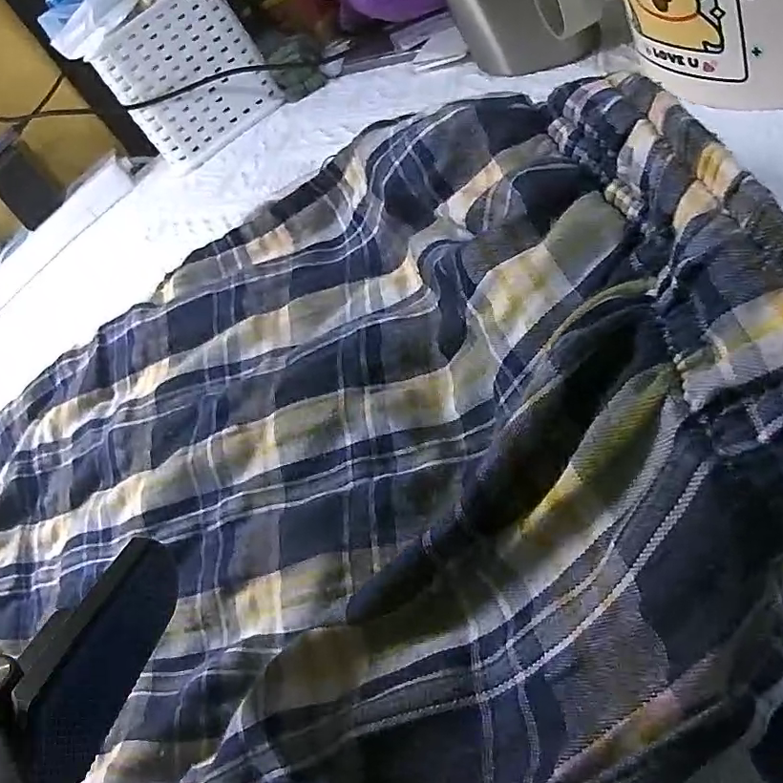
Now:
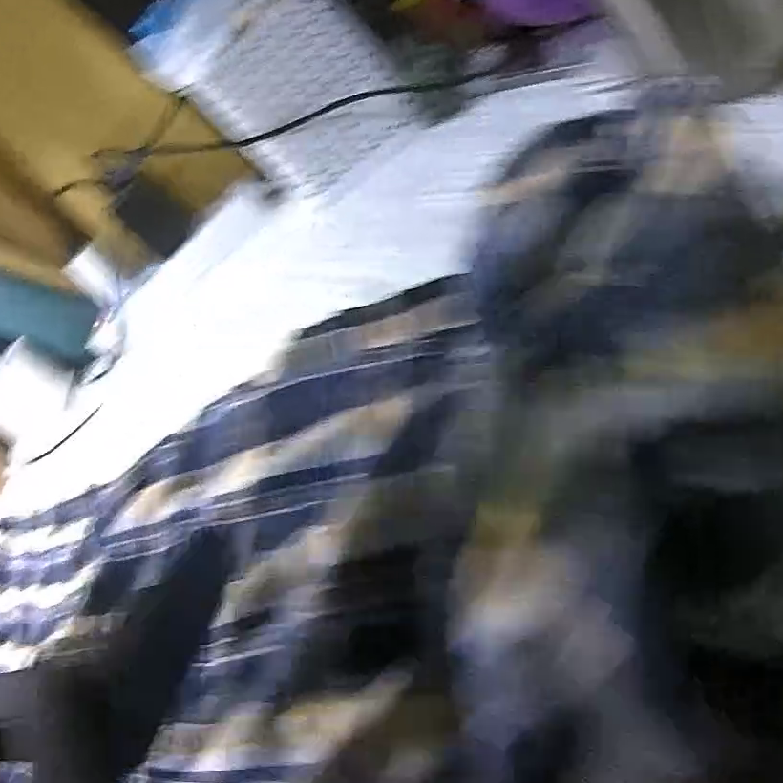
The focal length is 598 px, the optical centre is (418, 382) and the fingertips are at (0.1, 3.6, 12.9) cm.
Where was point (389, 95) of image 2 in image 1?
[254, 72]
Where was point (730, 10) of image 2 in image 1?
out of view
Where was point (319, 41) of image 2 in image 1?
[199, 24]
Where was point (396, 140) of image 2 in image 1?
[256, 114]
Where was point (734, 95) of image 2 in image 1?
[548, 63]
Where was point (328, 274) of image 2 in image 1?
[203, 217]
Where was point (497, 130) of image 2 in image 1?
[354, 98]
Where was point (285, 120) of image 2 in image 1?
[165, 91]
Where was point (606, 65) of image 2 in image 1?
[438, 48]
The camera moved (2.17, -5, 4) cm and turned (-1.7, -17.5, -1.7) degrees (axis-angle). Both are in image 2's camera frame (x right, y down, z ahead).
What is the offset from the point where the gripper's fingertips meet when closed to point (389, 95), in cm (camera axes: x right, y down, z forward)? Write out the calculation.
Same point in image 1: (254, 72)
Lens distortion: too large to triangulate
Estimated depth ≈ 30.2 cm
Right of the camera ≈ -1.6 cm
Down from the camera ≈ -15.9 cm
From the fingertips = (right, down, depth) − fingertips = (-1.6, -15.9, 30.2) − (0.1, 3.6, 12.9) = (-1.7, -19.5, 17.3) cm
Between the fingers? no
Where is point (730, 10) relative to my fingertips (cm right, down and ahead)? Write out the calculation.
Same point in image 1: out of view, so can't triangulate
Estimated depth ≈ 14.0 cm
Right of the camera ≈ 9.8 cm
Down from the camera ≈ -11.6 cm
From the fingertips = (right, down, depth) − fingertips = (9.8, -11.6, 14.0) − (0.1, 3.6, 12.9) = (9.7, -15.2, 1.1) cm
Between the fingers? no
